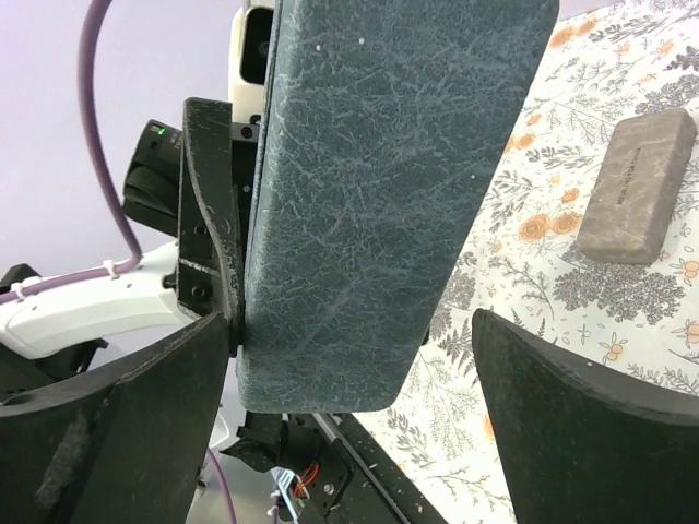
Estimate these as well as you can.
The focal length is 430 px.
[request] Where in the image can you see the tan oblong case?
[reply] x=639, y=186
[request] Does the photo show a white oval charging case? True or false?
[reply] false
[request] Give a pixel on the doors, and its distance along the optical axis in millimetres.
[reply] not in the image
